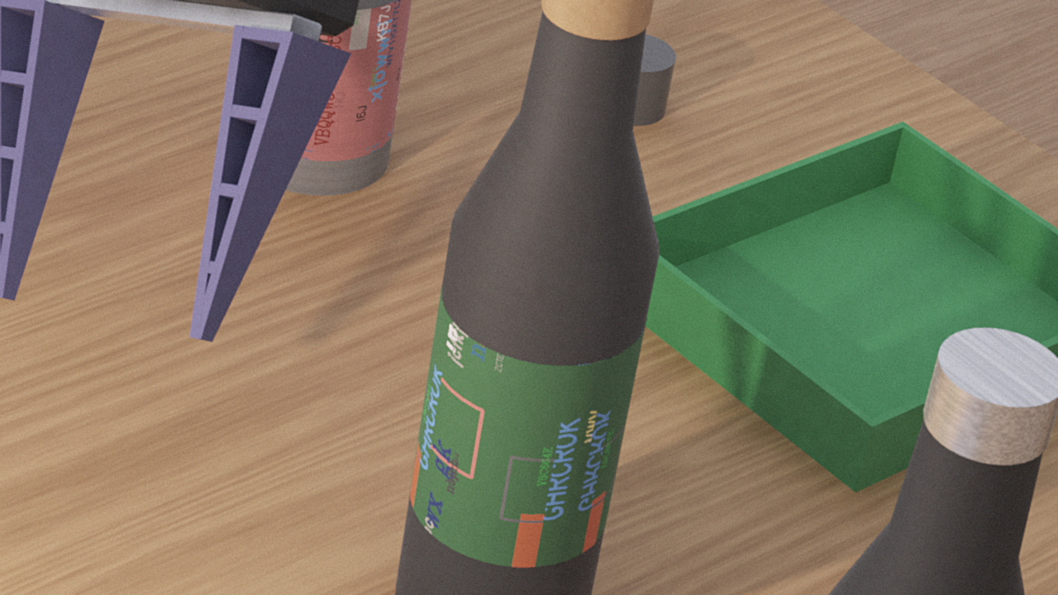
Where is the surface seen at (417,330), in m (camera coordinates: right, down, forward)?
(-0.038, 0.011, 1.147)

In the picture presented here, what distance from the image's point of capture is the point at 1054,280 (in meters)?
1.21

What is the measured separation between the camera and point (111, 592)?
101.8cm

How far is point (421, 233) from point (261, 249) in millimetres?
59

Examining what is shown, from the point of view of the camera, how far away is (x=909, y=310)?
119.3cm

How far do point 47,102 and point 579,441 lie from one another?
18.4 centimetres

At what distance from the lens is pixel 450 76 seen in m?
1.28

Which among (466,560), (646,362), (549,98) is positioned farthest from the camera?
(646,362)

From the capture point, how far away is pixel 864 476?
3.630ft

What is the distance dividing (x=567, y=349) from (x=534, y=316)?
0.01 metres

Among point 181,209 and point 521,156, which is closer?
point 521,156

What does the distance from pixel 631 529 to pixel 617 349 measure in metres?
0.14

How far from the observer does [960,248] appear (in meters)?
1.23

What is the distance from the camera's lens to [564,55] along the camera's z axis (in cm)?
90.9

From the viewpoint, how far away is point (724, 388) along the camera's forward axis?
1.15m

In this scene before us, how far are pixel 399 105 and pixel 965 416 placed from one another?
0.52 meters

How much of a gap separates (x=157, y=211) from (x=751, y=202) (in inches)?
8.33

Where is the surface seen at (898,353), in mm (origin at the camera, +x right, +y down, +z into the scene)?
(128, 19, 1171)

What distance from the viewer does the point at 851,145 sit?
4.035 feet

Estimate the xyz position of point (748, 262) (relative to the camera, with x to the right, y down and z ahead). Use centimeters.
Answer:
(7.9, -1.3, 120.3)

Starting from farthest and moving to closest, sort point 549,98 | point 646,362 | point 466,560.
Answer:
point 646,362
point 466,560
point 549,98

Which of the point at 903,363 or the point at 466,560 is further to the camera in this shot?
the point at 903,363
